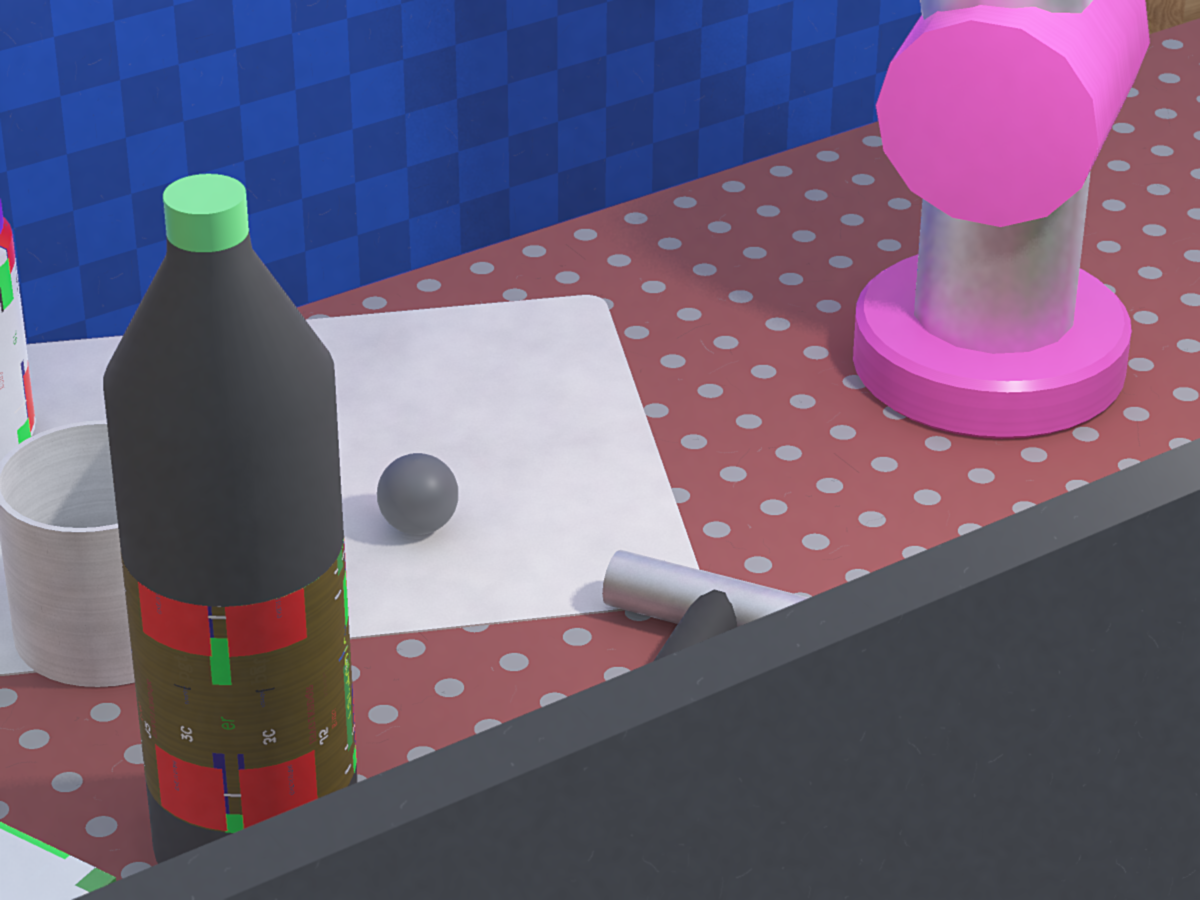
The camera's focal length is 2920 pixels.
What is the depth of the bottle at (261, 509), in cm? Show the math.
Physical size ≈ 8.6 cm
Opposite edges: (118, 525), (341, 501)
Apparent size = √((341 - 118)² + (525 - 501)²) = 224 px
Depth = focal length · physical size / apparent size = 2920 · 8.6 / 224 = 112.1 cm
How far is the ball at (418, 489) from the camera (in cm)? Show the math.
Physical size ≈ 3.9 cm
Opposite edges: (418, 453), (418, 534)
Apparent size = 534 - 453 = 81 px
Depth = focal length · physical size / apparent size = 2920 · 3.9 / 81 = 140.6 cm
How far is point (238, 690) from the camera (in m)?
1.141
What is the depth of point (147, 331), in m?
1.080
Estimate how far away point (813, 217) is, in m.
1.683
